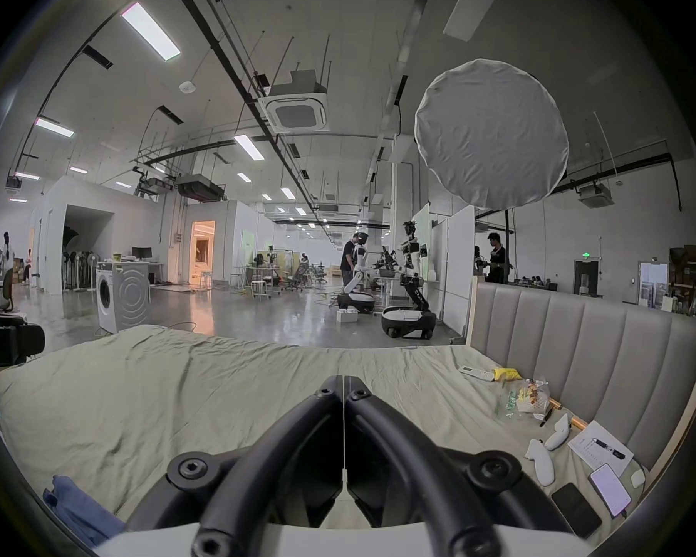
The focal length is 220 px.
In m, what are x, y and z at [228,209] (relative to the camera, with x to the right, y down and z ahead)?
(-4.047, -2.376, 6.477)

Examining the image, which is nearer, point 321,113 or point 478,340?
point 478,340

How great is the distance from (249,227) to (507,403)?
322.66 inches

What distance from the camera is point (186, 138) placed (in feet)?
14.047

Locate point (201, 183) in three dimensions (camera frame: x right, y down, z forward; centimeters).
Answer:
(-448.6, -296.7, 535.2)

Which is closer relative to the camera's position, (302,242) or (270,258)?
(270,258)

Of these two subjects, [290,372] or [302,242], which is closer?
[290,372]

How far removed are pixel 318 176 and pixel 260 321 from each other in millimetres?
6413

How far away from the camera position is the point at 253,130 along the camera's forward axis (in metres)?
4.074

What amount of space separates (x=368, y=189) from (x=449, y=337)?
6.174 m

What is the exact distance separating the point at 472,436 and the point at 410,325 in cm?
229.7

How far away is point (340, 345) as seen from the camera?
8.156 ft

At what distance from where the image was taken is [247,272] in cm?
664.6

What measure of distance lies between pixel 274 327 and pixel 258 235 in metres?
5.381

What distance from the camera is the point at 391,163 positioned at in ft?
21.064

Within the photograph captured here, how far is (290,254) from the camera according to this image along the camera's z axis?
707.9 centimetres

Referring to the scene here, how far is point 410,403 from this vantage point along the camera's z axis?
0.574 meters

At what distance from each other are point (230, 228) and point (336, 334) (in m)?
5.729

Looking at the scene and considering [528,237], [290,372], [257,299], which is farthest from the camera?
[528,237]

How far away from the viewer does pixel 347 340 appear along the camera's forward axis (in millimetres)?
2673

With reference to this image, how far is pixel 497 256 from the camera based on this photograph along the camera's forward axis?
11.276ft

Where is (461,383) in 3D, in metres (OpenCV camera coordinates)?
(0.411, 0.375, 0.663)

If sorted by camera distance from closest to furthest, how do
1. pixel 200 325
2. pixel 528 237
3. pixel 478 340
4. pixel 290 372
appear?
pixel 290 372, pixel 478 340, pixel 200 325, pixel 528 237
